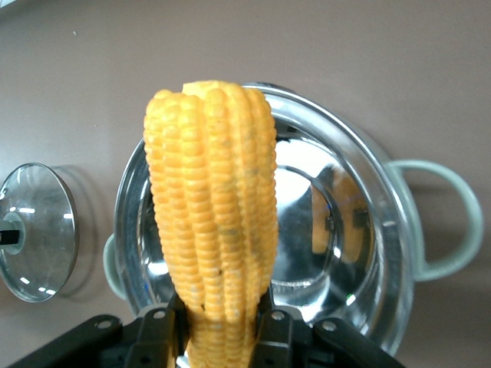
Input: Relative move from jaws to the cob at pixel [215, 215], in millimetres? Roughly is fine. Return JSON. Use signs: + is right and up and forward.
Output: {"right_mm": -1, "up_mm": 55, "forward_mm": -51}
